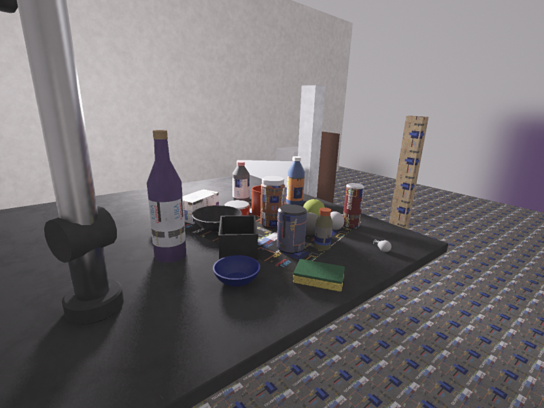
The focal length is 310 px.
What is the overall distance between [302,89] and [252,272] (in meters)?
1.925

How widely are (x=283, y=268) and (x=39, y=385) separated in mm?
465

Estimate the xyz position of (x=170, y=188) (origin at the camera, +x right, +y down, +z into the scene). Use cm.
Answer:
(-22.3, -3.5, 68.1)

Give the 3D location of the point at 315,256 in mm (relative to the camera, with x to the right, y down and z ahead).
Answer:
(109, 131, 783)

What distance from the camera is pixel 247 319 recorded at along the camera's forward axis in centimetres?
55.2

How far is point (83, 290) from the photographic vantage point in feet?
1.723

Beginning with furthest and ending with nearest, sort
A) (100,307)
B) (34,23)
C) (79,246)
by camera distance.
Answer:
(100,307) > (79,246) > (34,23)

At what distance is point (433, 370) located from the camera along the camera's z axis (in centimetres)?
155.6

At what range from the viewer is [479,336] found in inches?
70.65

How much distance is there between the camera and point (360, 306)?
2026mm

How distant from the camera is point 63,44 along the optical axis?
16.44 inches

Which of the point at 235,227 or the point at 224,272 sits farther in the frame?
the point at 235,227

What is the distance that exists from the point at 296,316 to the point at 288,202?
0.641 meters

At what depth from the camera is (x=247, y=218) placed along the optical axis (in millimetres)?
847

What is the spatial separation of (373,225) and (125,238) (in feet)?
2.427

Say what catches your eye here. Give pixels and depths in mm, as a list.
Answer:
- bin [238,241]: 733 mm
- can [291,228]: 765 mm
- sponge [319,275]: 652 mm

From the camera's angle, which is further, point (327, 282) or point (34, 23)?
point (327, 282)

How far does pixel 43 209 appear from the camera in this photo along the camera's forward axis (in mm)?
1037
